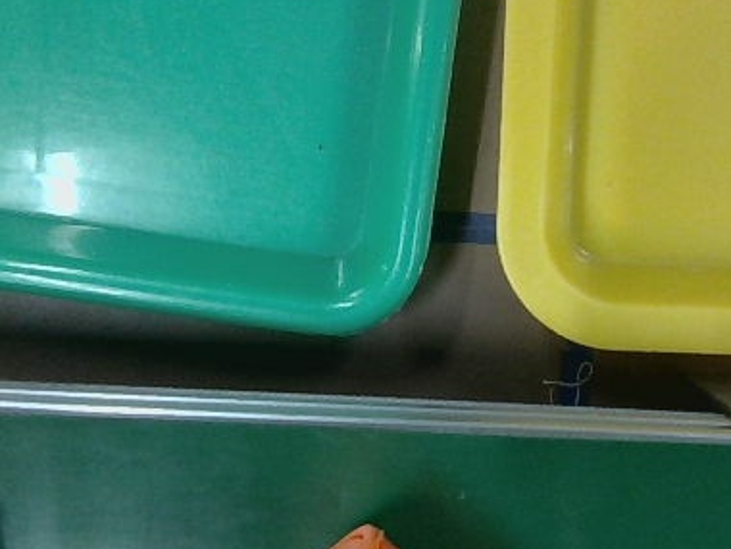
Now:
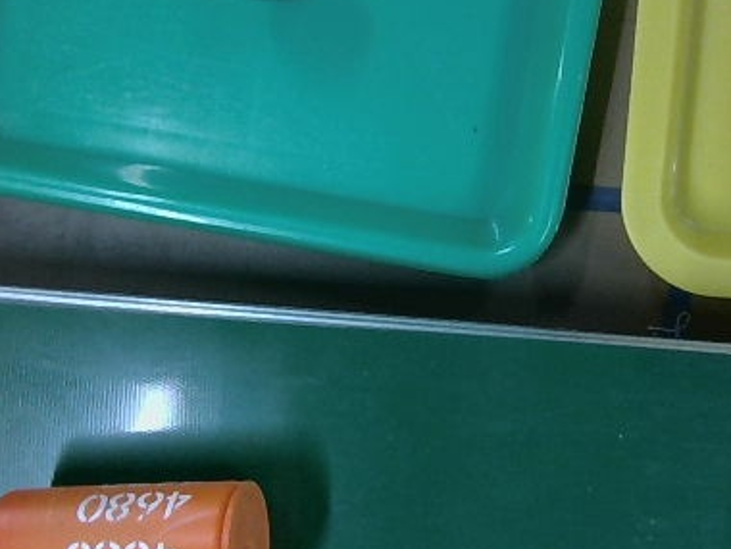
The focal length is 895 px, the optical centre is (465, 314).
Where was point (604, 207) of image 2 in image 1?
[483, 238]
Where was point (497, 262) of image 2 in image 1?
[342, 317]
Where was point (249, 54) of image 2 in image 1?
[29, 58]
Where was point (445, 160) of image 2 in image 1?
[284, 186]
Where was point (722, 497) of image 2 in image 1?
out of view
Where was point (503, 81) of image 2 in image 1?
[351, 87]
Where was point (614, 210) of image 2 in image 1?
[492, 244]
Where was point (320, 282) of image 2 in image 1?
[136, 339]
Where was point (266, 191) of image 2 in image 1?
[58, 230]
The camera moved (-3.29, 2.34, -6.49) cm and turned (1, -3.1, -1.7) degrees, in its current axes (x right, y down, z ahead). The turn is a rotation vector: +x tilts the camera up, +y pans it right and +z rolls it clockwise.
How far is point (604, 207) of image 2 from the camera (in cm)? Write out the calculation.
In image 1: (483, 238)
Lens distortion: small
Without the rotation = (483, 238) rotated by (-1, 3.1, 1.7) degrees = (534, 255)
Shift in x = 534 − 604 = -70 px
Pixels from centre = 534 − 465 = 69 px
Depth = (focal length × move right − pixels from centre × move ahead) / shift = (895 × (-3.29) − 69 × (-6.49)) / (-70) = (-2944.55 − (-447.81)) / (-70) = -2496.74 / (-70) = 35.7 cm
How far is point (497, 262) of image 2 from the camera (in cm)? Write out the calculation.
In image 1: (342, 317)
Lens distortion: small
Without the rotation = (342, 317) rotated by (-1, 3.1, 1.7) degrees = (391, 330)
Shift in x = 391 − 497 = -106 px
Pixels from centre = 391 − 465 = -74 px
Depth = (focal length × move right − pixels from centre × move ahead) / shift = (895 × (-3.29) − (-74) × (-6.49)) / (-106) = (-2944.55 − 480.26) / (-106) = -3424.81 / (-106) = 32.3 cm
